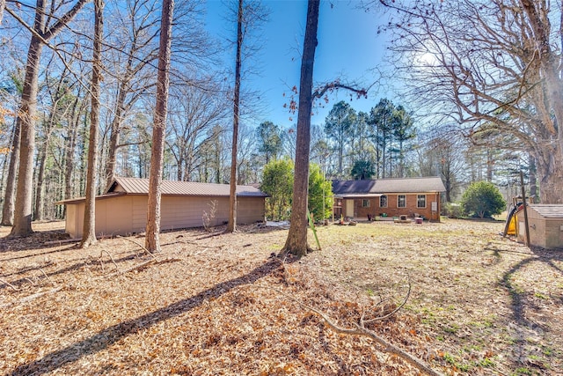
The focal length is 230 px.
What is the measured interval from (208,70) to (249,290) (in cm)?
679

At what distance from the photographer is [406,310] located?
11.4 feet

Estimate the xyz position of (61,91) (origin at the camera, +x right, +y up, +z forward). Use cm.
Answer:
(-1322, 581, 1374)

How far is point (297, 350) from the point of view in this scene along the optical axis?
2537mm

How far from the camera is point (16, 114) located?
6.26 m

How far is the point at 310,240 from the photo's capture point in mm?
8883

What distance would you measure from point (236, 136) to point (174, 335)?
9.32 metres

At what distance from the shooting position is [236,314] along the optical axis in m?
3.29

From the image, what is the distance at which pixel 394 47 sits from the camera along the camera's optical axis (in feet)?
18.9

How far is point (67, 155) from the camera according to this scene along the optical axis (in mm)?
17922

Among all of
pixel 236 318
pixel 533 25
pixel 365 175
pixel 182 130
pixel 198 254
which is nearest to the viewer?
pixel 236 318

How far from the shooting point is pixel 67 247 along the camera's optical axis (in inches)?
296

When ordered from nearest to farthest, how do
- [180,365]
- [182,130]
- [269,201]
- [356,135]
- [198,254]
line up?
1. [180,365]
2. [198,254]
3. [269,201]
4. [182,130]
5. [356,135]

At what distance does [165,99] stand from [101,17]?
294 centimetres

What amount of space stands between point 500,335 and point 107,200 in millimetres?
12980

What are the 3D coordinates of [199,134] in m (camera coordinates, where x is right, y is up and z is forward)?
(-7.53, 4.91, 20.95)

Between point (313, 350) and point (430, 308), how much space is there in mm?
2210

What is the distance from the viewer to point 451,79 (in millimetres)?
6145

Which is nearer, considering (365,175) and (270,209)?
(270,209)

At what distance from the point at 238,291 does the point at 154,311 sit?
130cm

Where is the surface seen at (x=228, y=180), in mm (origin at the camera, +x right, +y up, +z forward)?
(-6925, 1030, 29797)

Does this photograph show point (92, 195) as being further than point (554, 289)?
Yes
